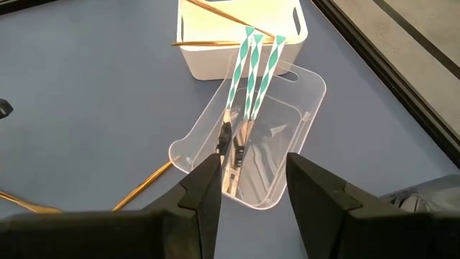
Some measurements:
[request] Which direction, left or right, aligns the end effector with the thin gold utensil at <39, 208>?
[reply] left
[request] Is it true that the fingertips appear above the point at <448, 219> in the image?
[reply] yes
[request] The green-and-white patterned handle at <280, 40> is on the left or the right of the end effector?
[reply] right
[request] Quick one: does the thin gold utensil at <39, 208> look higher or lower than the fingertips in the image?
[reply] lower
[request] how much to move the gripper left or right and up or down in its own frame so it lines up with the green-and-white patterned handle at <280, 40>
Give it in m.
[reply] right: 0.058; up: 0.058
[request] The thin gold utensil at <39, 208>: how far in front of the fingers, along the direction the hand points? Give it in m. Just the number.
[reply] 0.168
